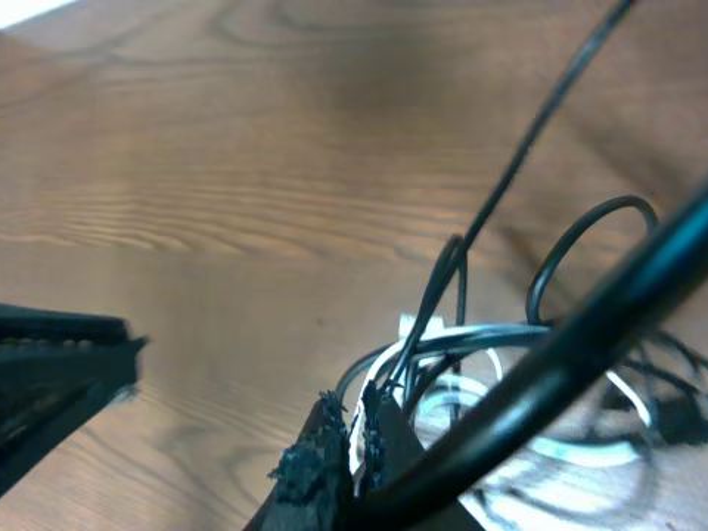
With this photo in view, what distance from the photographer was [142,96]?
22.69 inches

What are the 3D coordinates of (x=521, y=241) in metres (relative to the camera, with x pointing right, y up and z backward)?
(0.124, 0.018, -0.357)

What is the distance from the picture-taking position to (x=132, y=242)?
57.0 cm

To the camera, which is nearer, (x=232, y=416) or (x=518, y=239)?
(x=518, y=239)

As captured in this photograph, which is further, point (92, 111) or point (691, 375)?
point (92, 111)

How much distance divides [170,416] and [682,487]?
18.33 inches

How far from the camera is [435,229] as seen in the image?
0.39m

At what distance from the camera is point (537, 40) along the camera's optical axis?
359 millimetres

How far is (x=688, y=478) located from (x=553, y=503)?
84 mm

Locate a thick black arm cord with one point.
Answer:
(642, 280)

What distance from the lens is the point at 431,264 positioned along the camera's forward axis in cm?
38.9

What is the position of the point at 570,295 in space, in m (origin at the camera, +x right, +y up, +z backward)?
(0.152, -0.021, -0.340)

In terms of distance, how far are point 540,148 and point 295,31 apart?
26.8 centimetres

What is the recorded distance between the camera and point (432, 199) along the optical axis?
392mm

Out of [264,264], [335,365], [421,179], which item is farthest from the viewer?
[264,264]

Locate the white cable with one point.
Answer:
(497, 363)

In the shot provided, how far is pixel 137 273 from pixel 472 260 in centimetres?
39.7

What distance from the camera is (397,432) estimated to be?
7.4cm

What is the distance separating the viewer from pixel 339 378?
16.71 inches
